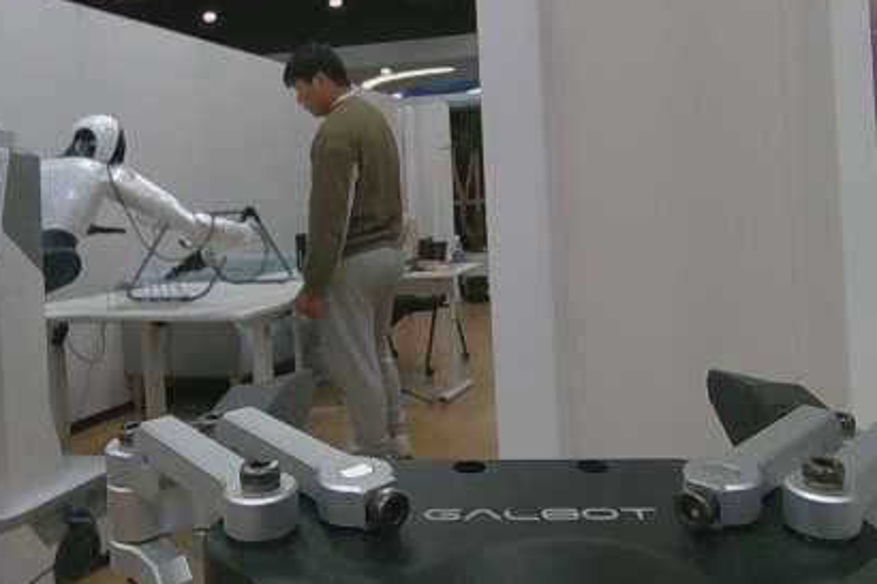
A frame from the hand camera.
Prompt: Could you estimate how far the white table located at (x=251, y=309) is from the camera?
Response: Estimated at 3032 mm.

